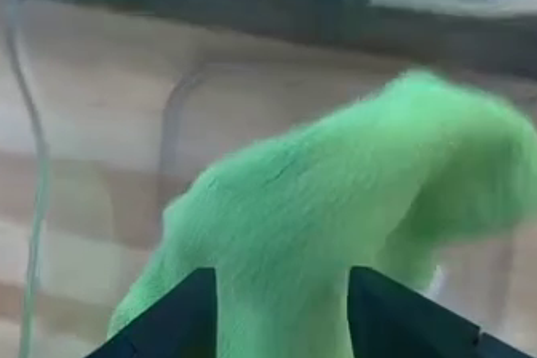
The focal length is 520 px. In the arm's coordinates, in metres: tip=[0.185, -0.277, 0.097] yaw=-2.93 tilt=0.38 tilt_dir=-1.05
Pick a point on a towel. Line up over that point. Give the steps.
Towel: pixel (361, 186)
Where the gripper would land: (292, 278)
Offset right in the image ~ 0.016 m
Offset up in the image ~ 0.022 m
Image right, in the arm's axes = (cos(yaw), sin(yaw)) = (cos(-2.93), sin(-2.93)) = (-0.978, -0.210)
Image up, in the arm's axes = (-sin(yaw), cos(yaw)) = (0.210, -0.978)
Move = offset right * image right + offset up * image up = 0.016 * (-0.978, -0.210) + 0.022 * (0.210, -0.978) = (-0.011, -0.025) m
Target = tip + move = (0.185, -0.277) + (-0.011, -0.025) = (0.174, -0.302) m
Length of the move = sqrt((-0.011)**2 + (-0.025)**2) = 0.027 m
Already lined up (within 0.02 m)? 0.027 >= 0.02, so no
